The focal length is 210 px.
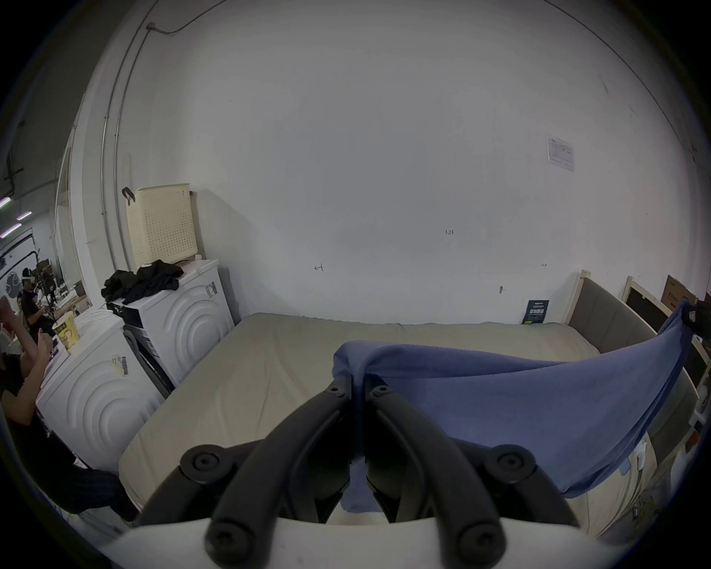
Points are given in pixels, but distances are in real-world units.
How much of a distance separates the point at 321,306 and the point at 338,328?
0.633 feet

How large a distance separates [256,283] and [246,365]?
1.845 ft

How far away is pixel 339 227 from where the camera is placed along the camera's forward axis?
973 millimetres

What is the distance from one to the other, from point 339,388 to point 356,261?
94.9cm

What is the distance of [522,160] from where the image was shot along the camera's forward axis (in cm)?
67.6

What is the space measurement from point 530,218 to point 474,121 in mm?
540

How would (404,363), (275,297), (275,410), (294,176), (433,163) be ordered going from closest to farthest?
1. (404,363)
2. (275,410)
3. (433,163)
4. (294,176)
5. (275,297)

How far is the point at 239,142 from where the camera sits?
33.46 inches

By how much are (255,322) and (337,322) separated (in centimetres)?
45.5

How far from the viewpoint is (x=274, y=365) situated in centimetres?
76.8

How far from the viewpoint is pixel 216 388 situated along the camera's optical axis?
627mm

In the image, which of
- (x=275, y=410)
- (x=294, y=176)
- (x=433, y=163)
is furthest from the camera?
(x=294, y=176)

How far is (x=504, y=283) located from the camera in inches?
36.81

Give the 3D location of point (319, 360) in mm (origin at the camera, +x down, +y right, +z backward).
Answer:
(303, -147, -806)

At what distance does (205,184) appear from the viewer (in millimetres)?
972

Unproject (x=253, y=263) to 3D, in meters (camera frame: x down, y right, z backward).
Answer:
(-0.130, -0.595, -1.129)

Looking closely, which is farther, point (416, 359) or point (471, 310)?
point (471, 310)

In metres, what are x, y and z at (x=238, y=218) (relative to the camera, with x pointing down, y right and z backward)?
(-0.378, -0.662, -1.030)

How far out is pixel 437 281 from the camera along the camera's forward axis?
997mm

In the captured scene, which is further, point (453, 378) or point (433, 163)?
point (433, 163)

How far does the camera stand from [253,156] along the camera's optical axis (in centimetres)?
87.7

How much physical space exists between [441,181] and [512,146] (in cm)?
43.5
